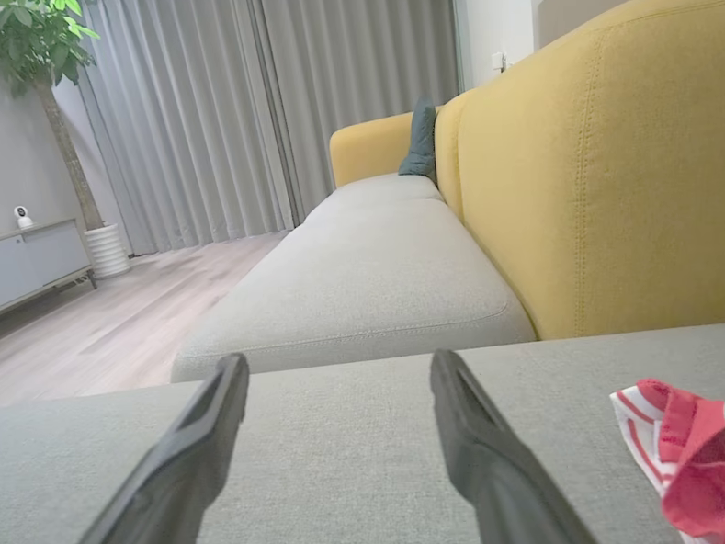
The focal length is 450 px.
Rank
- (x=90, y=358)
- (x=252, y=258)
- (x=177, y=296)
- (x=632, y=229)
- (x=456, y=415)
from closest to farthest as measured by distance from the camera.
(x=456, y=415) → (x=632, y=229) → (x=90, y=358) → (x=177, y=296) → (x=252, y=258)

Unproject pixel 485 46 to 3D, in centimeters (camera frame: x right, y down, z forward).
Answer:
(63.5, -116.3, 254.4)

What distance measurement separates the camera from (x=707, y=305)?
1.726 feet

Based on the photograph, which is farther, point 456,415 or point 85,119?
point 85,119

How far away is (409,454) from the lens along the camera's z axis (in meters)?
0.291

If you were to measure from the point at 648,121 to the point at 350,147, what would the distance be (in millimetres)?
2508

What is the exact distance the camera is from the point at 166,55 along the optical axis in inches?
142.47

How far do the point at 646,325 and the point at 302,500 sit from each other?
1.527 feet

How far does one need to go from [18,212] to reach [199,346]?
2.963 metres

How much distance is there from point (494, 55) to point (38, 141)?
9.872 ft

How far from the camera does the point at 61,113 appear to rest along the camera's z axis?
10.828ft

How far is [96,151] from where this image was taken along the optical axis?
3753mm

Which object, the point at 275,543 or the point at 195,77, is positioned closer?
the point at 275,543

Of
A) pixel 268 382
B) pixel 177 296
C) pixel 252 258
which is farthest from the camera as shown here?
pixel 252 258

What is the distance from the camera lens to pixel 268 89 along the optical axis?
366.0cm

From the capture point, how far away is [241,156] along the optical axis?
3793 mm

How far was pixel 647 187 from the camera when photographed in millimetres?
500

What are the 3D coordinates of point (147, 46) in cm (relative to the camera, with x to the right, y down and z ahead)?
(-166.7, -174.1, 360.9)

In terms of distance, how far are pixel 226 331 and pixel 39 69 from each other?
10.936 feet

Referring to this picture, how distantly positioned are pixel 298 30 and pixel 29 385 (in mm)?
3053

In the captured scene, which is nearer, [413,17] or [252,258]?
[252,258]

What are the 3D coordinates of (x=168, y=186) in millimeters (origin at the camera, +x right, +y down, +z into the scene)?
(-1659, -732, 3890)

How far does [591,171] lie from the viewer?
51.5 cm
